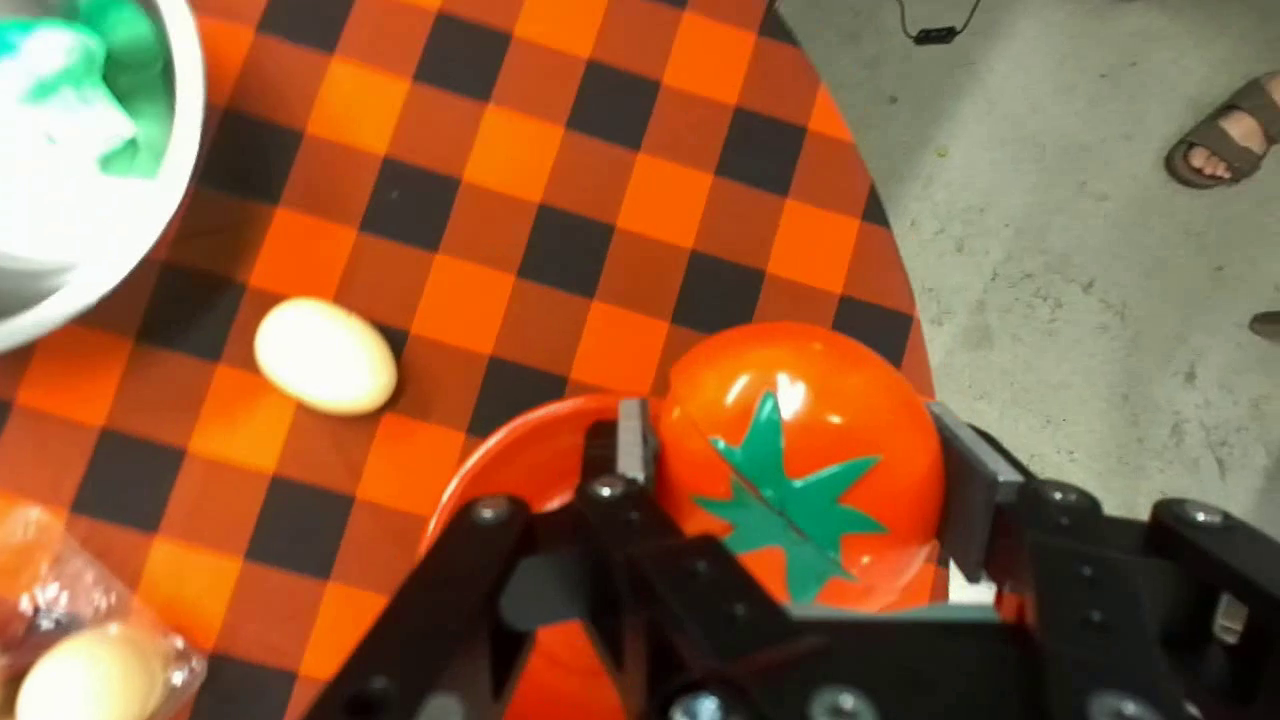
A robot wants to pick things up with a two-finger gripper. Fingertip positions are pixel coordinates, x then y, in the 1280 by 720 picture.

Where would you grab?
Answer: [[301, 422], [378, 300]]

